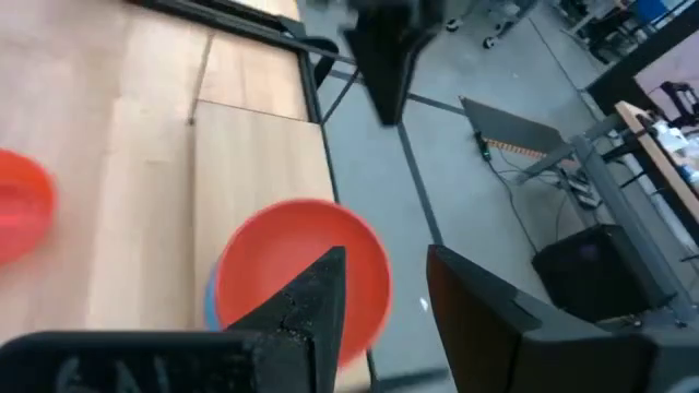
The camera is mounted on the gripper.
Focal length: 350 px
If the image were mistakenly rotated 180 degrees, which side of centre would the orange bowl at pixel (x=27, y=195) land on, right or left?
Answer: right
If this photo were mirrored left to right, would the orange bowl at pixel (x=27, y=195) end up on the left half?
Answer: no
